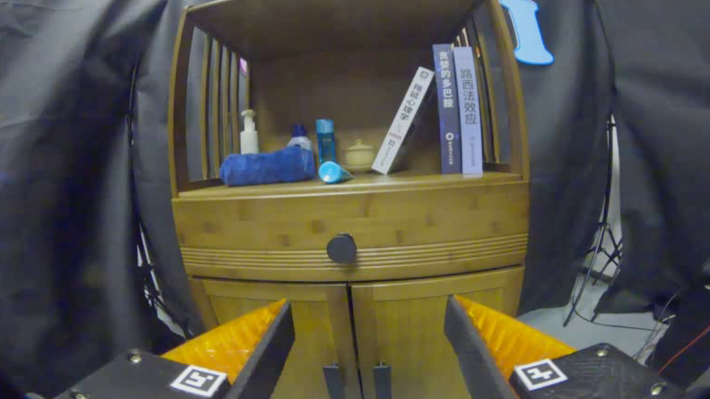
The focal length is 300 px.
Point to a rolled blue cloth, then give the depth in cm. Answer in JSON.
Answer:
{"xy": [266, 167], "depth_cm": 51.2}

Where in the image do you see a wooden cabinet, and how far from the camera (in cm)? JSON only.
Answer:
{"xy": [352, 214], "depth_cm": 40.0}

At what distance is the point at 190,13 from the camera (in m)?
0.386

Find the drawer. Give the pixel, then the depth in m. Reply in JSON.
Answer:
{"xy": [253, 233], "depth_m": 0.414}

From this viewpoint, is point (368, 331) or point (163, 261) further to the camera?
point (163, 261)

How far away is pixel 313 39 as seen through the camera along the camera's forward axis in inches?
24.29

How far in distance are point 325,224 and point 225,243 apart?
0.160m

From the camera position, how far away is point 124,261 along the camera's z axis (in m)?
0.652

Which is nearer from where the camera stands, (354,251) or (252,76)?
(354,251)

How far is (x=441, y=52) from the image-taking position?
0.478 meters

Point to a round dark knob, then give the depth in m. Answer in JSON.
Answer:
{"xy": [341, 248], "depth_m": 0.370}

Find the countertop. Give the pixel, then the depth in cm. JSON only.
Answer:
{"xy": [409, 181], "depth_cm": 40.2}

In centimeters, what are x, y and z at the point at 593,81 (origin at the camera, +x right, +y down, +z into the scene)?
(82.5, -46.6, 72.6)

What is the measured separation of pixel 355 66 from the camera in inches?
28.50

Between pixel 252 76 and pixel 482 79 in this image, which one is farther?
pixel 252 76

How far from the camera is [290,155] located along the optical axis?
53.9cm

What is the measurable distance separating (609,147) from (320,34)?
1060 mm

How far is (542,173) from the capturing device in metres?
0.787

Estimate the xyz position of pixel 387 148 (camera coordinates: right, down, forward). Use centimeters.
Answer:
(6.4, -11.4, 58.4)

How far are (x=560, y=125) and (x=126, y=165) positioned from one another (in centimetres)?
129.7

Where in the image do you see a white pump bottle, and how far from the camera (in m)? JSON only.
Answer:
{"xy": [248, 133], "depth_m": 0.668}

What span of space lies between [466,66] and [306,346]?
612mm

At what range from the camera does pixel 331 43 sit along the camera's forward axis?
0.656 m
